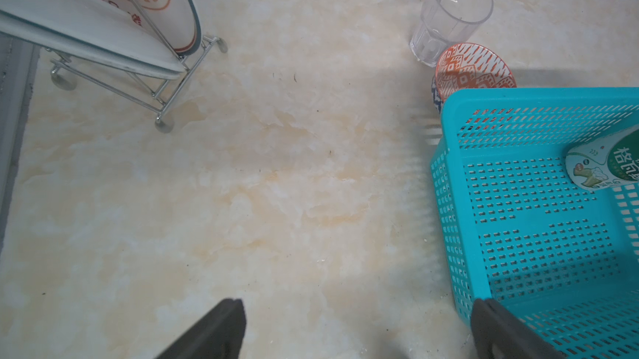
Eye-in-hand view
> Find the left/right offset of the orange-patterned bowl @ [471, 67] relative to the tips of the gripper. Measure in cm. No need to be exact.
right 17 centimeters
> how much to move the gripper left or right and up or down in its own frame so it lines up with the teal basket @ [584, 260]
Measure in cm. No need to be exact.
right 32 centimeters, down 18 centimeters
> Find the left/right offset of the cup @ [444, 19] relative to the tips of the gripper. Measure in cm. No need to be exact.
right 11 centimeters
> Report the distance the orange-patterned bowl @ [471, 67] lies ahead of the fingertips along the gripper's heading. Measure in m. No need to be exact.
0.29 meters
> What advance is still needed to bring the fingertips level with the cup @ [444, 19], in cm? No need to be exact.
27 centimeters
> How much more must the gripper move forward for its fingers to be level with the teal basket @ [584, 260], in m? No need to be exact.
0.18 meters
